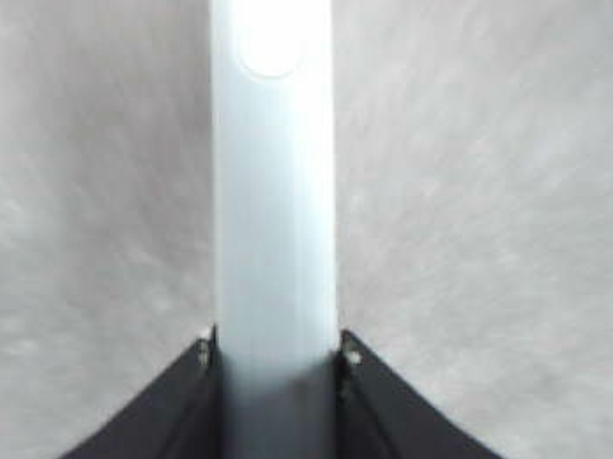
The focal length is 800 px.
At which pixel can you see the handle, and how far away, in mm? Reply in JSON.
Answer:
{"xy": [267, 126], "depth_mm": 115}

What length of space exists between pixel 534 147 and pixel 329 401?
24.4cm

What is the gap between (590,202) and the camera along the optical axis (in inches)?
13.09

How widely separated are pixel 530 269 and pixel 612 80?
95 mm

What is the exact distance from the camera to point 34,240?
302 millimetres

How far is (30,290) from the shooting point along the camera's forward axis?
0.30m

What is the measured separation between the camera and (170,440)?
9.5 centimetres

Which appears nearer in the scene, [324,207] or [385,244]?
[324,207]

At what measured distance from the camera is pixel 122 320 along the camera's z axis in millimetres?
298

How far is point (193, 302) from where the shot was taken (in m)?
0.30

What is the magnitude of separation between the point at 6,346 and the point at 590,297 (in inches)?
8.80

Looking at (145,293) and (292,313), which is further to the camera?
(145,293)

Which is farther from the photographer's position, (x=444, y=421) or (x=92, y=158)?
(x=92, y=158)

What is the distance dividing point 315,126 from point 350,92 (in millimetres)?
223

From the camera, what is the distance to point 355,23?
0.34 metres

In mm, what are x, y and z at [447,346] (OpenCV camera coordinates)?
(54, 45, 310)

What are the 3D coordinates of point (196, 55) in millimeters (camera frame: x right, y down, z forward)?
(-46, -73, 331)

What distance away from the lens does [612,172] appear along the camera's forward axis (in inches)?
13.28
